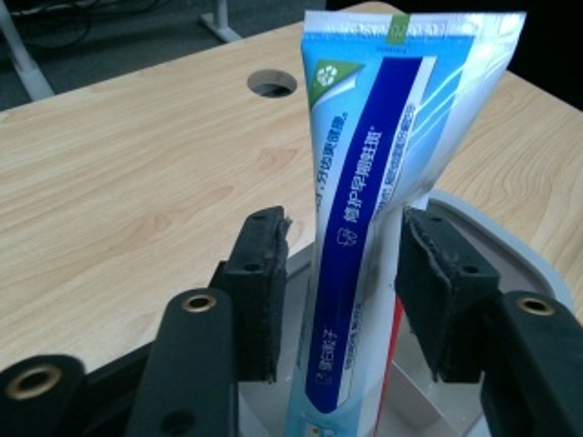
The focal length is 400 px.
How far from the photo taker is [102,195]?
0.946 ft

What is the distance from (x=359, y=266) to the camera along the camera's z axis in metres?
0.104

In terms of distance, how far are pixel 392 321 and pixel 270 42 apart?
395 millimetres

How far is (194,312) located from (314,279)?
0.146 feet

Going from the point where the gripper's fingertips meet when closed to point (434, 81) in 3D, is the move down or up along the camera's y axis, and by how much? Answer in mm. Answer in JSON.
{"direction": "up", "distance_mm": 41}

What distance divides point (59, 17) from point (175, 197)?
1.778 metres

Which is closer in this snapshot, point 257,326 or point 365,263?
point 257,326

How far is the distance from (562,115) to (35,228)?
0.485 metres

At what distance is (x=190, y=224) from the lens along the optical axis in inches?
10.99

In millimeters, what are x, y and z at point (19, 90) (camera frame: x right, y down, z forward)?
(-898, -424, 1325)

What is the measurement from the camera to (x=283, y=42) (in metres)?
0.443

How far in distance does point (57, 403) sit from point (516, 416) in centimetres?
6.8

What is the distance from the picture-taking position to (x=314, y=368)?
119mm

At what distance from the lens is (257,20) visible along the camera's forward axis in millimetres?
1786

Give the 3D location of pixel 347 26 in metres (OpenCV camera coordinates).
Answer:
(0.016, -0.054, 0.110)

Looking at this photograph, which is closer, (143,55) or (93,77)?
(93,77)

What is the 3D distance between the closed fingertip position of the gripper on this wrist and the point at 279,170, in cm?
21.3

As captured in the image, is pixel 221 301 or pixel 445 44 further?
pixel 445 44

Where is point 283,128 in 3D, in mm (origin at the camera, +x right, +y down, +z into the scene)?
(-7, -80, 352)

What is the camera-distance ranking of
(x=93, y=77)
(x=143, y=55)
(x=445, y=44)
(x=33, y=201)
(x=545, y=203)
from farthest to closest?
(x=143, y=55) → (x=93, y=77) → (x=545, y=203) → (x=33, y=201) → (x=445, y=44)

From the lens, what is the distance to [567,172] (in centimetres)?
34.6

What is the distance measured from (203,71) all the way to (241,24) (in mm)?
1536

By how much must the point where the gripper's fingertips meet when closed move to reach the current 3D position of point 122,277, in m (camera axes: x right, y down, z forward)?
(-0.119, 0.029, 0.137)

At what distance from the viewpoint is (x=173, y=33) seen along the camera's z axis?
1636mm

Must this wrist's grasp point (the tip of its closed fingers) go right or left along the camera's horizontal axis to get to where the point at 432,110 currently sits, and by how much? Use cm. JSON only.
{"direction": "right", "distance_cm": 2.1}

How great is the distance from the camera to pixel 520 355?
0.057 meters

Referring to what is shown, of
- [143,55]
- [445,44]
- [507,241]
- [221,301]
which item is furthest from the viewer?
[143,55]
